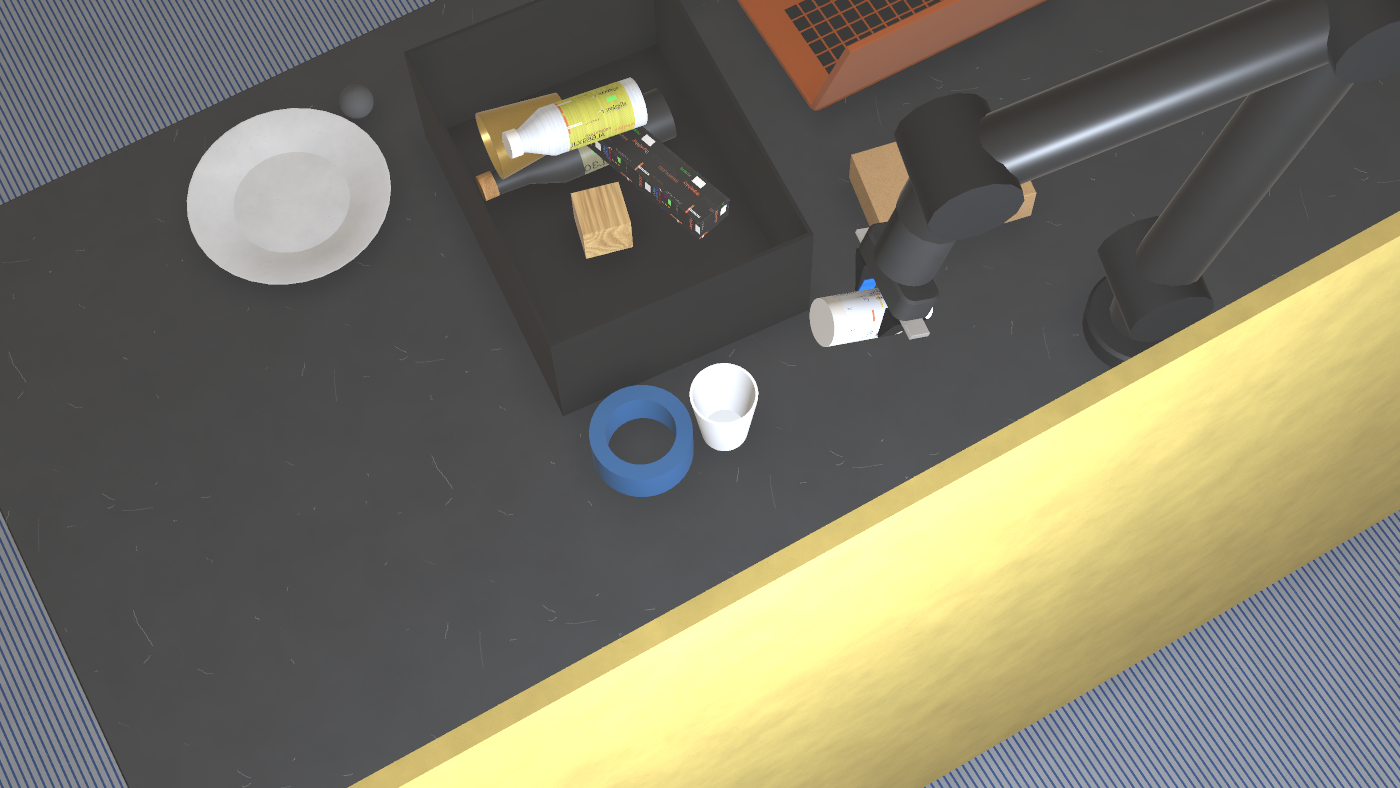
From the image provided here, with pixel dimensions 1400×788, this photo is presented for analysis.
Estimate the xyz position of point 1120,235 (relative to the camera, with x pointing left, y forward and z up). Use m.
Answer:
(-0.442, 2.191, 0.166)

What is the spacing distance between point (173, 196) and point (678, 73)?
23.65 inches

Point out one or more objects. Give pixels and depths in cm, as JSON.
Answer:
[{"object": "ball", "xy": [356, 101], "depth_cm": 241.3}, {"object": "box", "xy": [665, 179], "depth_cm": 229.0}]

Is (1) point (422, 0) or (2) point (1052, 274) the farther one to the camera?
(1) point (422, 0)

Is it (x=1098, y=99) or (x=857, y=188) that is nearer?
(x=1098, y=99)

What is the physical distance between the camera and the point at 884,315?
2.045 meters

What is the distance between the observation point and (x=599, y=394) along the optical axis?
2.272 m

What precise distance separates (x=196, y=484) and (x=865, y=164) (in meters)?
0.817

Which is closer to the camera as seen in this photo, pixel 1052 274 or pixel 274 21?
pixel 1052 274

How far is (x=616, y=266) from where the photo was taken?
2.352 m

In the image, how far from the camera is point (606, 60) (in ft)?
8.075

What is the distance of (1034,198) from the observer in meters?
2.338

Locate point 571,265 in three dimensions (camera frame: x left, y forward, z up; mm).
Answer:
(145, 2354, 145)

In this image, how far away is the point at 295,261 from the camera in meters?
2.355

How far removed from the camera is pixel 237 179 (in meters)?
2.407

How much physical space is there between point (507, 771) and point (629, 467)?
523 mm

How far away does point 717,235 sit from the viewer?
7.765 feet

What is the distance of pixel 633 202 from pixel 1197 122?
662 mm
